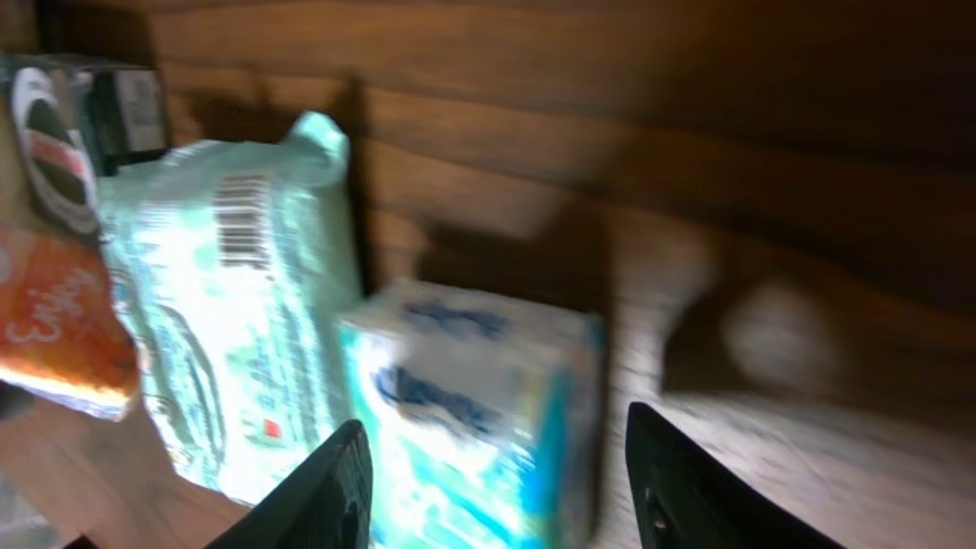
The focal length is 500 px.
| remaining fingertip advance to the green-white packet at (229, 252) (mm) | 35 |
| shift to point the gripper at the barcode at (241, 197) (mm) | left by 56, then up by 40 |
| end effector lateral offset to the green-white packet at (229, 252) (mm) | left by 60 |
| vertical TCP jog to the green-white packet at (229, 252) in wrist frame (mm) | up by 27 |
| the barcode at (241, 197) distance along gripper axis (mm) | 38 |
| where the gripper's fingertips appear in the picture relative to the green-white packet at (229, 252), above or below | below |
